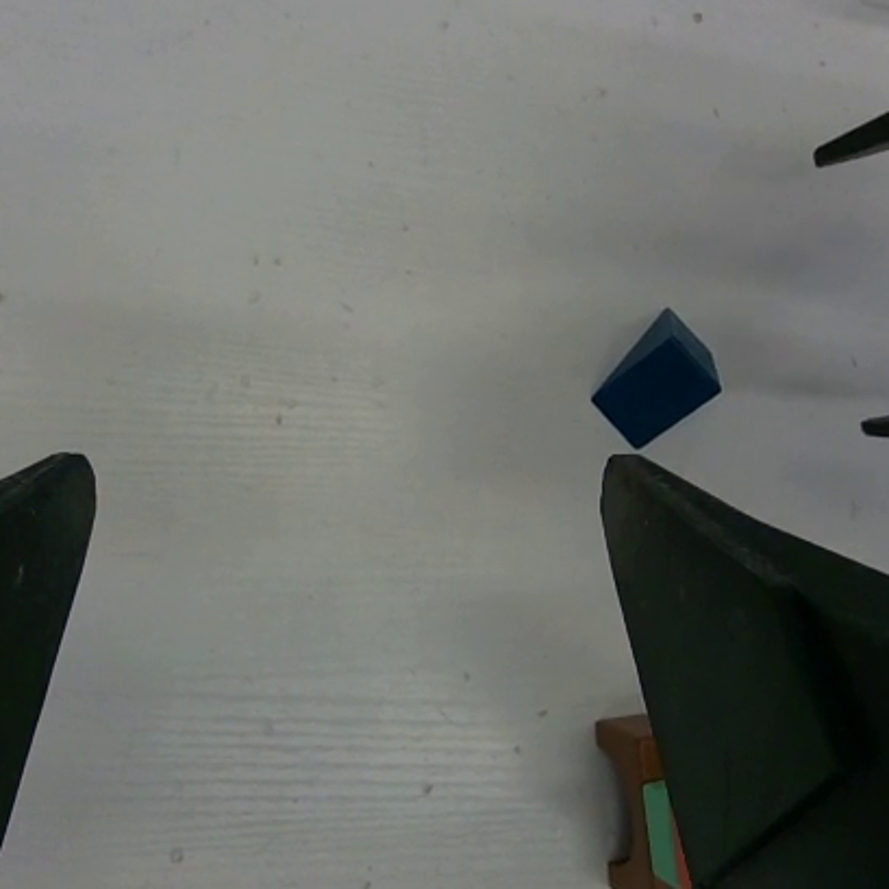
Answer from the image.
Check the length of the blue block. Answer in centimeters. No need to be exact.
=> That's around 5 centimetres.
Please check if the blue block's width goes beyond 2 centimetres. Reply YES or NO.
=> YES
